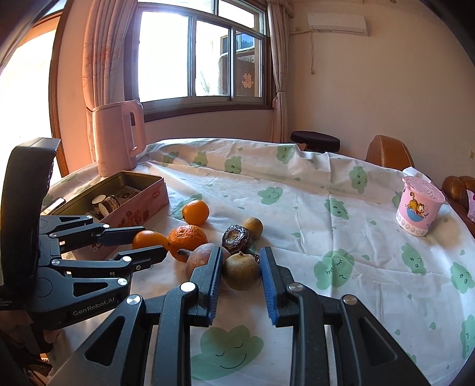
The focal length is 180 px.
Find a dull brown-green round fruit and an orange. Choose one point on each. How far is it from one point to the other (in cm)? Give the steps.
Dull brown-green round fruit: pixel (241, 271), depth ≈ 10.6 cm
Orange: pixel (188, 237), depth ≈ 18.7 cm
Gap across the image ≈ 5.5 cm
Depth gap = 18.7 - 10.6 = 8.1 cm
Distance = √(gap across the image² + depth gap²) = √(5.5² + 8.1²) = 9.8 cm
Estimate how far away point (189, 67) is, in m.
1.192
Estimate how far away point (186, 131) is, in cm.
137.7
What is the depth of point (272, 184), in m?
0.365
